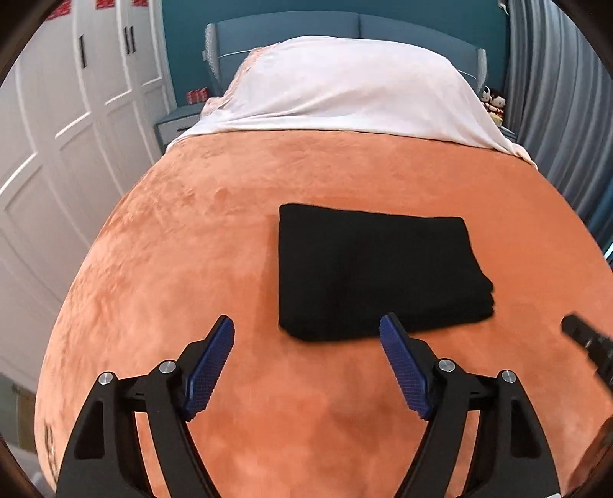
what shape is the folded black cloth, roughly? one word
rectangular
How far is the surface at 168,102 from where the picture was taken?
Around 130.9 cm.
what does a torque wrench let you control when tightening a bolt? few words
how much torque is applied
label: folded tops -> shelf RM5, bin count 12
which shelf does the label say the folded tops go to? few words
shelf RM5
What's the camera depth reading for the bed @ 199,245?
Around 38.7 cm.
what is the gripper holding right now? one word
nothing
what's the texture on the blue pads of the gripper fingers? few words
fine parallel ridges
